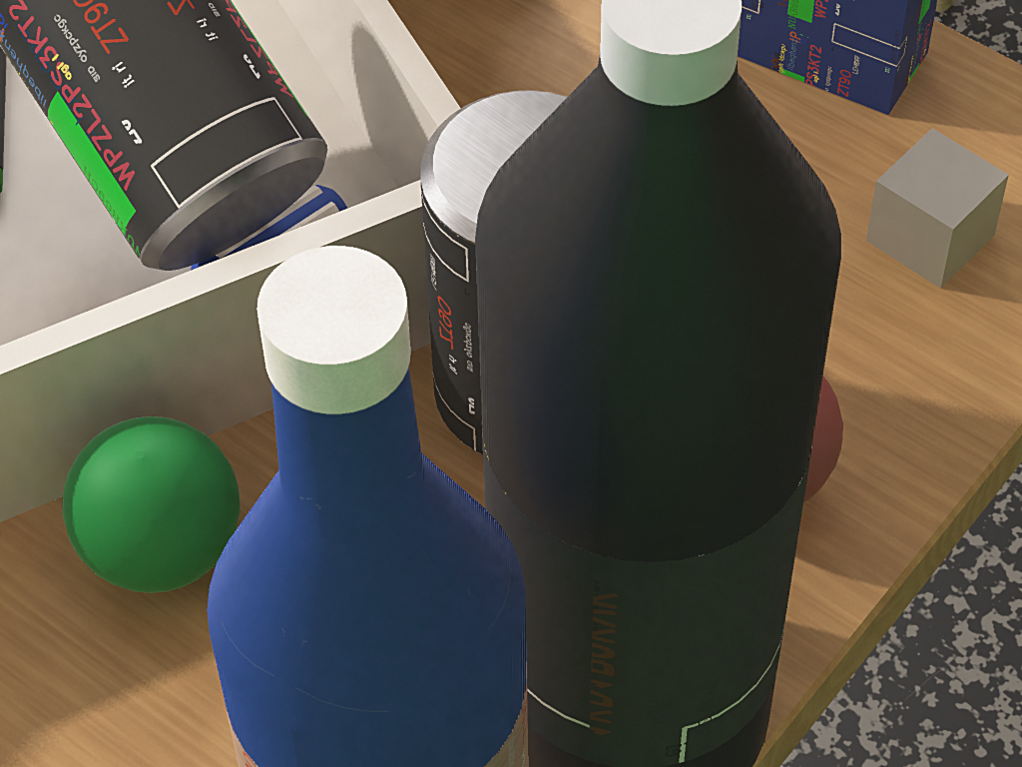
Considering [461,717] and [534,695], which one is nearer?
[461,717]

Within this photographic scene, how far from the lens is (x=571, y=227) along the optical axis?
0.551 metres

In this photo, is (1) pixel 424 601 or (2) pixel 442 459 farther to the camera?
(2) pixel 442 459

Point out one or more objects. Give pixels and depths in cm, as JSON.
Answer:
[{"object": "bottle", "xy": [362, 555], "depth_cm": 53.2}]

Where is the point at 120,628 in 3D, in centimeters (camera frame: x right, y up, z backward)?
(-12.7, -8.0, -79.2)

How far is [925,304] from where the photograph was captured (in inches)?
34.07

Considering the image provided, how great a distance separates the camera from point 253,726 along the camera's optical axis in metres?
0.576

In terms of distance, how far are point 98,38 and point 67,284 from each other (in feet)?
0.371

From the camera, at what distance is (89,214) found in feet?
2.922

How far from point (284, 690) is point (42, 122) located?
0.417 m

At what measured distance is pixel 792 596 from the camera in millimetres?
796

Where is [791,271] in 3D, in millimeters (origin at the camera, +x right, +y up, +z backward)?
(65, 26, -561)

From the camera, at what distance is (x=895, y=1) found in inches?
34.30

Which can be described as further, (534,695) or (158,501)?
(158,501)

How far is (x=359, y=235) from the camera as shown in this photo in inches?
31.22

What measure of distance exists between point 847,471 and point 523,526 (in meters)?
0.218

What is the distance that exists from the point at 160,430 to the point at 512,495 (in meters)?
0.179

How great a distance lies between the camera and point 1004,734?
1718 millimetres
